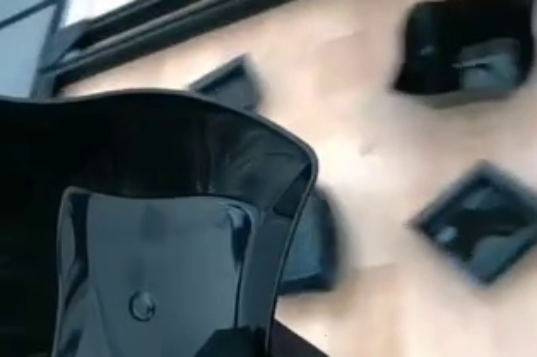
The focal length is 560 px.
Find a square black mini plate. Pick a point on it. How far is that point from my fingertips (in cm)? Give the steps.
Where the fingertips would meet: at (244, 336), depth ~ 11.0 cm
Square black mini plate: at (489, 217), depth ~ 32.8 cm
Ahead = object depth - fingertip depth = 32.8 - 11.0 = 21.8 cm
Right of the fingertips ~ 16.7 cm
Down from the fingertips ~ -3.2 cm
Straight-line distance = sqrt(ahead**2 + right**2 + down**2) = sqrt(21.8**2 + 16.7**2 + (-3.2)**2) = 27.6 cm
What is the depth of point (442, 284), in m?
0.332
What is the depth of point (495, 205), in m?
0.330
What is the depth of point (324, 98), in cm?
44.3
